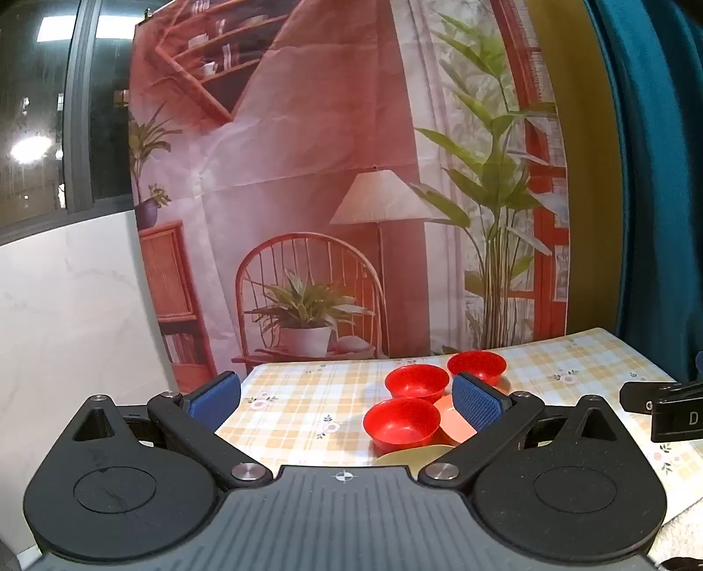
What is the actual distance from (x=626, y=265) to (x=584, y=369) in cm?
45.2

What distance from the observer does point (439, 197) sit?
74.1cm

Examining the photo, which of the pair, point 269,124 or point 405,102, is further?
point 269,124

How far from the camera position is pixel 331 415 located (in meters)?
0.590

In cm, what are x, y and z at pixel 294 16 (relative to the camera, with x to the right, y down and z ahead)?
(-13.6, -76.0, 64.0)

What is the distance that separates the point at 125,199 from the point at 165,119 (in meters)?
0.466

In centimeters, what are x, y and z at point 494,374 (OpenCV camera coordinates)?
(29.3, 15.4, 58.8)

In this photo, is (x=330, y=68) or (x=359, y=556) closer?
(x=359, y=556)

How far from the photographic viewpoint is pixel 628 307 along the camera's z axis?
2.402ft

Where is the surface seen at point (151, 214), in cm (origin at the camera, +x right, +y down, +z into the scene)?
(-59.6, -25.5, 87.0)

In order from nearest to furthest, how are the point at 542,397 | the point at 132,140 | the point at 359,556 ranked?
1. the point at 359,556
2. the point at 542,397
3. the point at 132,140

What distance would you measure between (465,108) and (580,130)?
1.142 ft

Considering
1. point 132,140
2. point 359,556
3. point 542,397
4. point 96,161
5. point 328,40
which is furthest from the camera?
point 96,161

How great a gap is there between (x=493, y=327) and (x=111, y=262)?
4.036 ft

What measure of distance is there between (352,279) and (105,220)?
886mm

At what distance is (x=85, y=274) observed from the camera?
0.852 metres

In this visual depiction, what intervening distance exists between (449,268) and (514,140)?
1.215 feet

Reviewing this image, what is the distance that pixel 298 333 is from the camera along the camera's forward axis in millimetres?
903

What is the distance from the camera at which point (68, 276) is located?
793 millimetres

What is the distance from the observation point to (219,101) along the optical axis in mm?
750

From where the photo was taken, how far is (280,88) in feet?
2.356

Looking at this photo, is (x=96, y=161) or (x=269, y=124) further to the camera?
(x=96, y=161)

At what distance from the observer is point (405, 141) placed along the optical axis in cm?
71.5
